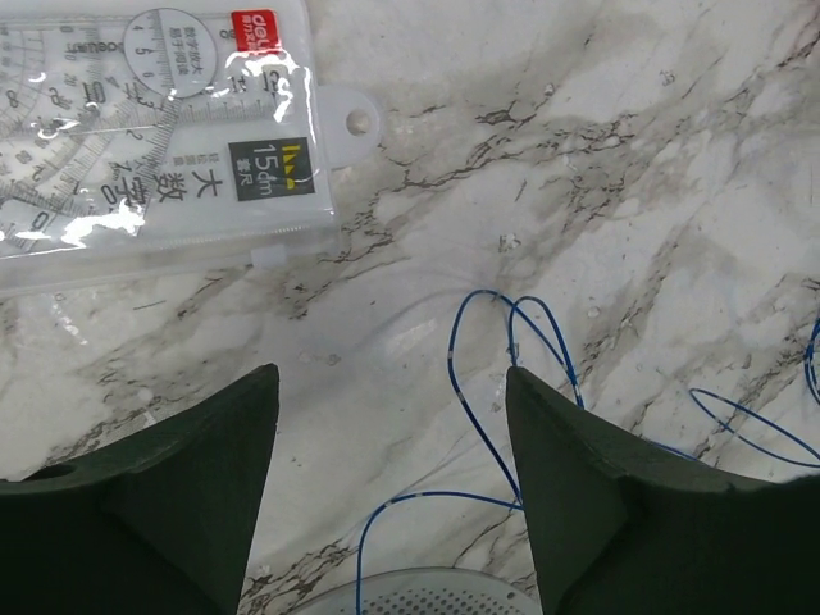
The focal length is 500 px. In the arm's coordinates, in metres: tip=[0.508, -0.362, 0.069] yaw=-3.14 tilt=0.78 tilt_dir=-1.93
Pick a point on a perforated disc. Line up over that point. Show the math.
Perforated disc: at (423, 590)
Where the gripper would land: (358, 346)
Gap right in the image: about 0.028 m
Gap up in the image: about -0.114 m
Image right, in the arm's axes = (cos(yaw), sin(yaw)) = (cos(-3.14), sin(-3.14)) = (-1.000, -0.002)
Image up, in the arm's axes = (-sin(yaw), cos(yaw)) = (0.002, -1.000)
Move = gap right * image right + gap up * image up = 0.028 * (-1.000, -0.002) + (-0.114) * (0.002, -1.000) = (-0.028, 0.114) m
Target = tip + move = (0.508, -0.362) + (-0.028, 0.114) = (0.480, -0.248) m
Distance to move = sqrt((-0.028)^2 + 0.114^2) = 0.117 m
Lined up already (within 0.02 m)? 0.117 >= 0.02, so no
